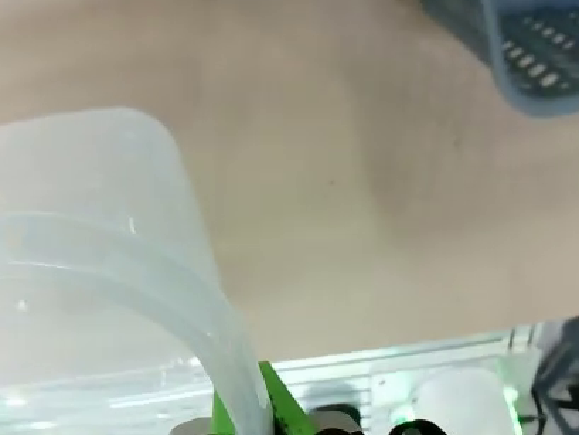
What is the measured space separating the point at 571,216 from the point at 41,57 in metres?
0.385

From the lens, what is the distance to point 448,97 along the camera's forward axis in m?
0.308

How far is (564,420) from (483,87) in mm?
1665

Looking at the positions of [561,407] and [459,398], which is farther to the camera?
[561,407]

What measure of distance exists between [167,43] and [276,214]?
132mm

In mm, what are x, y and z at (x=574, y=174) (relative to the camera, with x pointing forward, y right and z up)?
(340, 210, 36)

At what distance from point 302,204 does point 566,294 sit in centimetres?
24.8

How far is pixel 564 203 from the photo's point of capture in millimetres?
351

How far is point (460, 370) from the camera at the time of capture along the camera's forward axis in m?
0.617

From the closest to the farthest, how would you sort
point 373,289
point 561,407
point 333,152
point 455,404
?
1. point 333,152
2. point 373,289
3. point 455,404
4. point 561,407

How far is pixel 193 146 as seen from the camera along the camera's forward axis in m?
0.316

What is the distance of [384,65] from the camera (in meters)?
0.297

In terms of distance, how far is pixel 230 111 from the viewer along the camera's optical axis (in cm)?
30.5

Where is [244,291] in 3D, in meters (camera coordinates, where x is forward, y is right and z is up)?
(0.374, -0.033, -0.054)

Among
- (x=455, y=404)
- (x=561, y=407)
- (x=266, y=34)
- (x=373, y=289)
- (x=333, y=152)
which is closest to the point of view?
(x=266, y=34)

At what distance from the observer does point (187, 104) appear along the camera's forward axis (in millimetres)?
302

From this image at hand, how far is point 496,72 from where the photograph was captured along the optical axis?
18.0cm

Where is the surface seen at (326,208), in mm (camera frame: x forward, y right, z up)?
(344, 25, 6)

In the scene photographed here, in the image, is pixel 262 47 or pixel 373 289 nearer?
pixel 262 47

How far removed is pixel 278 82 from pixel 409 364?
0.443 metres

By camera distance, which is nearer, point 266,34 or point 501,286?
point 266,34

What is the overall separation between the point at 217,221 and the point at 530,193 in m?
0.224

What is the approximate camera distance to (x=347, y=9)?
0.278 meters
